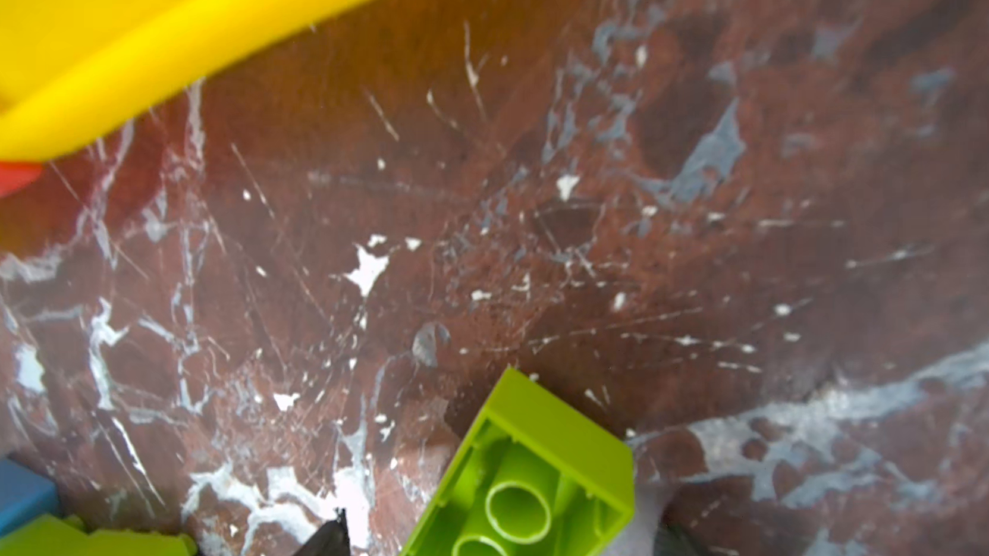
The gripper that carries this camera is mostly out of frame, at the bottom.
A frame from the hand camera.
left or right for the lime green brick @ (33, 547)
left
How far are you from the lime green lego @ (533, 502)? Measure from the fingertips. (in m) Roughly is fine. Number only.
0.02
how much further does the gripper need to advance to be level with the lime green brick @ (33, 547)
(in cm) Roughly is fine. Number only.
4
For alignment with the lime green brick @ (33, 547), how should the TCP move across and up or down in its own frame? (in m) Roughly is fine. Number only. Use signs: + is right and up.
[-0.18, -0.06]
